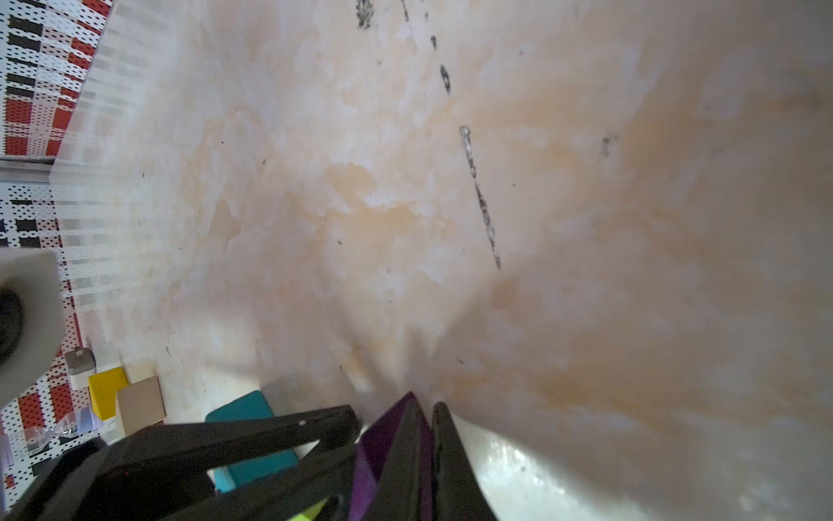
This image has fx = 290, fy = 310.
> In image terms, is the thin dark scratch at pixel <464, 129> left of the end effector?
No
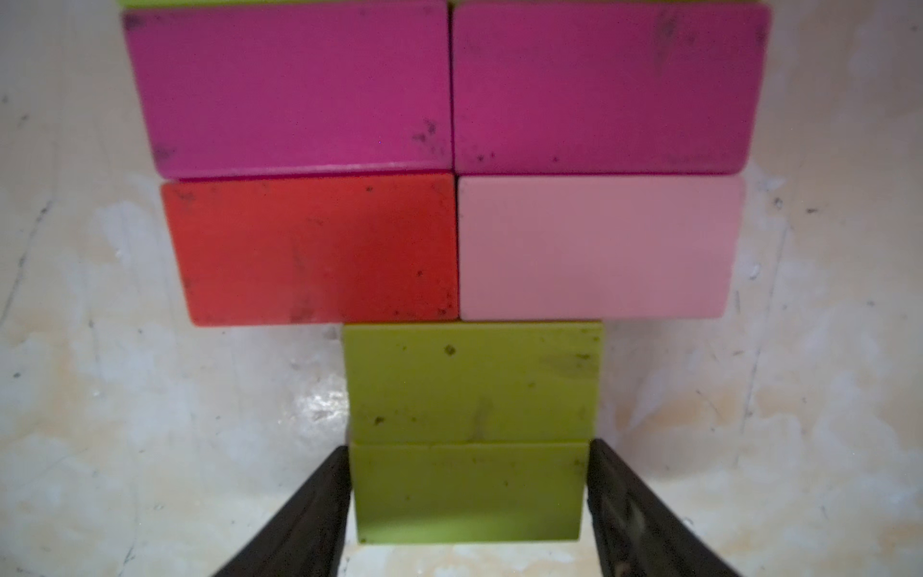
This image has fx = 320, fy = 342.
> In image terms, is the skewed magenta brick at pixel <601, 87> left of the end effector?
No
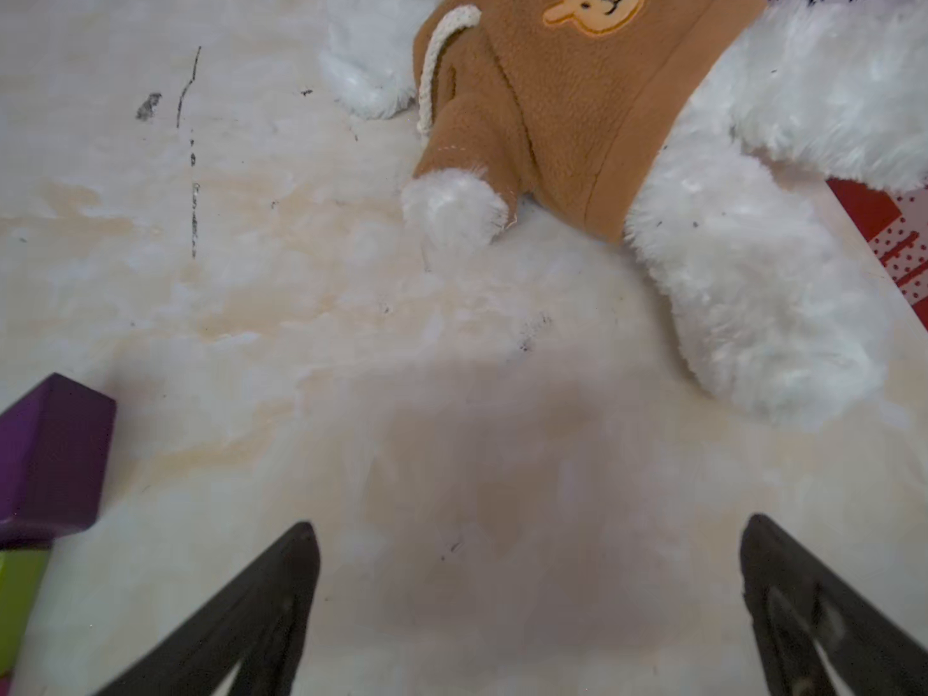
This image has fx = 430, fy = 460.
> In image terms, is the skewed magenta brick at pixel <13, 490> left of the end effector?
Yes
